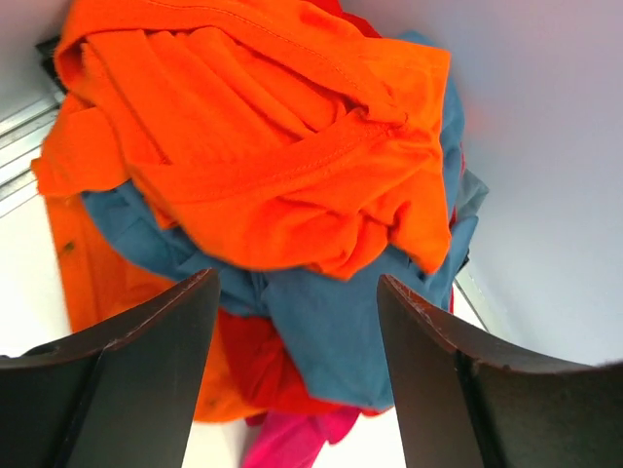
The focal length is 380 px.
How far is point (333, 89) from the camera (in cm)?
19.6
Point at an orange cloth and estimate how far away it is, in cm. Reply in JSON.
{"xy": [263, 121], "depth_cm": 19.2}
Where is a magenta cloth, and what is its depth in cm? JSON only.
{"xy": [290, 441], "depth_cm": 28.9}
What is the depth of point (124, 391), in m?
0.076
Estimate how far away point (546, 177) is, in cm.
30.1
